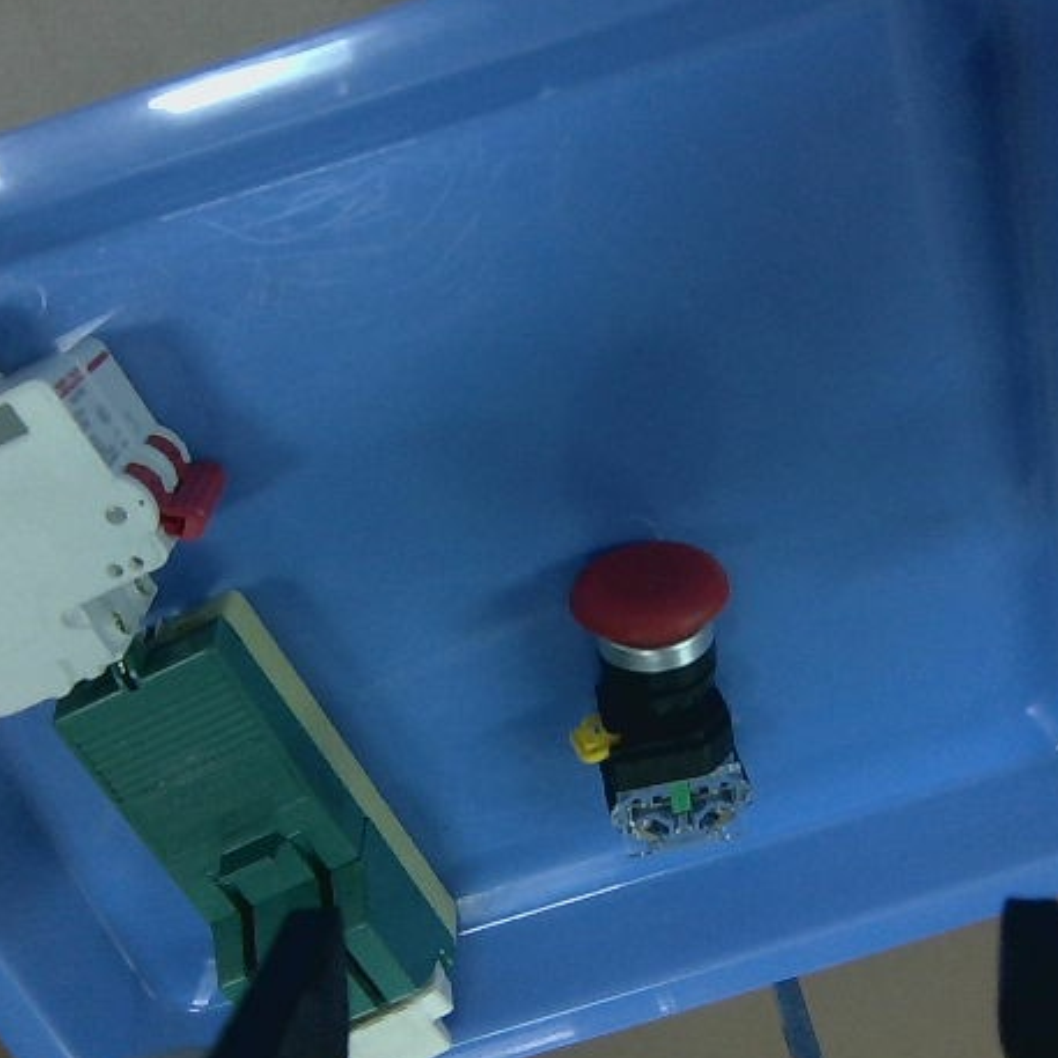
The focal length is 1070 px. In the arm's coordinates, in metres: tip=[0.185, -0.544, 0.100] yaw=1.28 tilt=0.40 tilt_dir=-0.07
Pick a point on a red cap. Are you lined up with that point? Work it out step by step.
Red cap: pixel (649, 593)
Where the gripper would land: (600, 625)
Offset right in the image ≈ 0.012 m
Offset up in the image ≈ 0.005 m
Image right, in the arm's axes = (cos(yaw), sin(yaw)) = (cos(1.28), sin(1.28)) = (0.287, 0.958)
Image up, in the arm's axes = (-sin(yaw), cos(yaw)) = (-0.958, 0.287)
Move = offset right × image right + offset up × image up = 0.012 × (0.287, 0.958) + 0.005 × (-0.958, 0.287) = (-0.001, 0.013) m
New position = tip + move = (0.185, -0.544) + (-0.001, 0.013) = (0.184, -0.531) m
Length of the move = √((-0.001)² + 0.013²) = 0.013 m
Lined up (within 0.02 m)? 0.013 < 0.02, so yes
